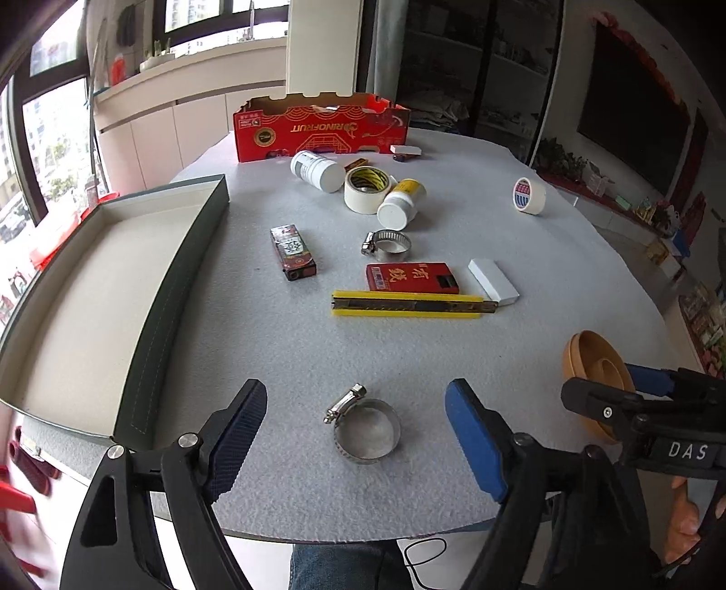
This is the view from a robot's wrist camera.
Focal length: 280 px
Q1. What depth would a depth sensor at the camera report for point 332,379?
A1. Roughly 16.0 centimetres

Q2. Quick sanity check: the red pack seen at 411,277 more than 12 centimetres out from the camera?
A2. Yes

Q3. How far off is the open dark green box seen at 182,272 from the red carton seen at 318,132?
A3. Roughly 33.3 centimetres

Q4. Camera distance of the open dark green box seen at 182,272?
A4. Roughly 18.2 centimetres

Q5. Is it more than 6 centimetres from the camera to the metal hose clamp seen at 365,429?
A5. Yes

Q6. The yellow utility knife seen at 409,305: less than 30 centimetres from camera?
A6. Yes

